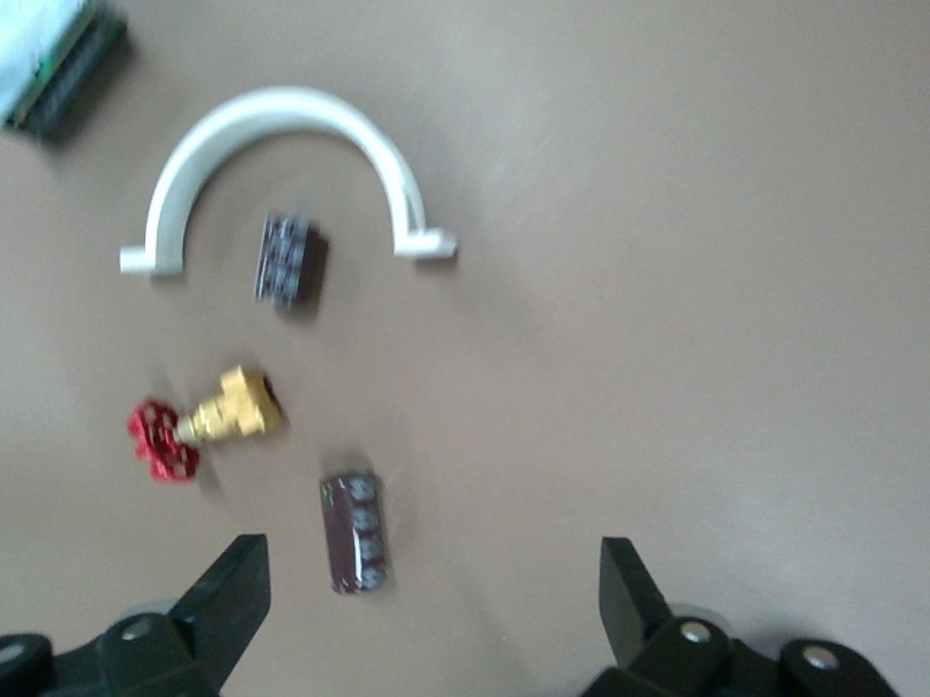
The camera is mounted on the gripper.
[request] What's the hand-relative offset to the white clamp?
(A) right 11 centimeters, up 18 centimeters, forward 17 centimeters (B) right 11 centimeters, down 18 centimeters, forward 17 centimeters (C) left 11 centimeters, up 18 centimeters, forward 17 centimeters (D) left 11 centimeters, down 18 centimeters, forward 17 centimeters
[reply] C
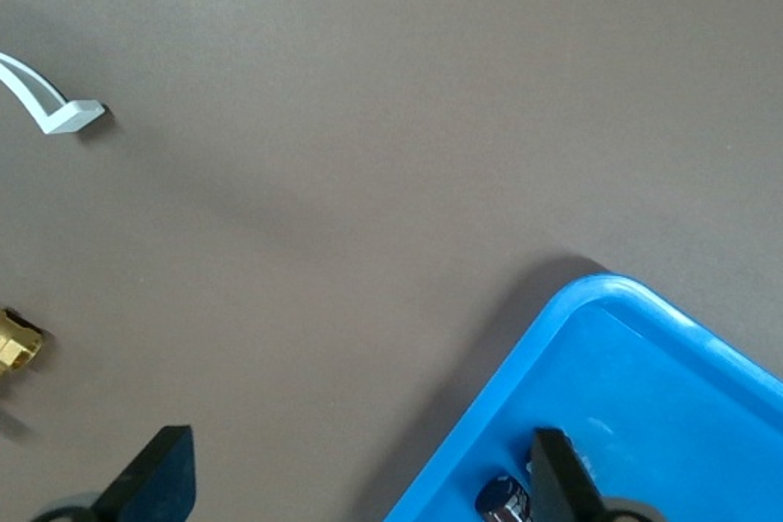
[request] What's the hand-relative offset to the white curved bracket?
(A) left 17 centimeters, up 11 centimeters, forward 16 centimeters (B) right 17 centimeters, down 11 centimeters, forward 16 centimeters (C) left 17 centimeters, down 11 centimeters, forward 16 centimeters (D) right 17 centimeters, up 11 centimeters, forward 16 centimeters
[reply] A
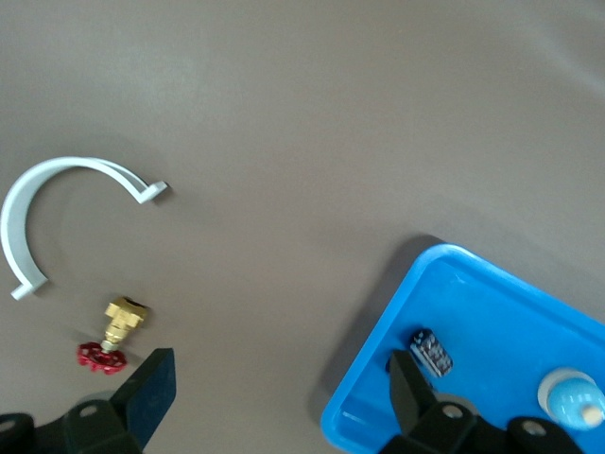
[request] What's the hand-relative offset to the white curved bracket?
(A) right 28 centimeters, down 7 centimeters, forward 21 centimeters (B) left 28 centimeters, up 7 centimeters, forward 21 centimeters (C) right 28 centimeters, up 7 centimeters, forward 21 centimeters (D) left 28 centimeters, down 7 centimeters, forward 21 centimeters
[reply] B
